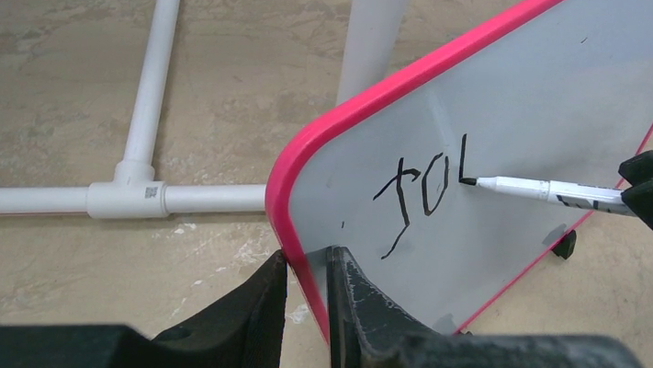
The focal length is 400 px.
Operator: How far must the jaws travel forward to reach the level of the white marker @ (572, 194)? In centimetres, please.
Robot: 2.5cm
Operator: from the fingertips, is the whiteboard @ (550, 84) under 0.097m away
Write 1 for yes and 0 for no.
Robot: 0
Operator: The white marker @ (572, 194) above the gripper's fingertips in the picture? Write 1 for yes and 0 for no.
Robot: 1
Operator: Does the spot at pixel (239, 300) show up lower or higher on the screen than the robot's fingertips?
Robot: lower
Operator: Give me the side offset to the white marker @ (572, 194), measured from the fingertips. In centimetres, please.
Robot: 10.7cm right
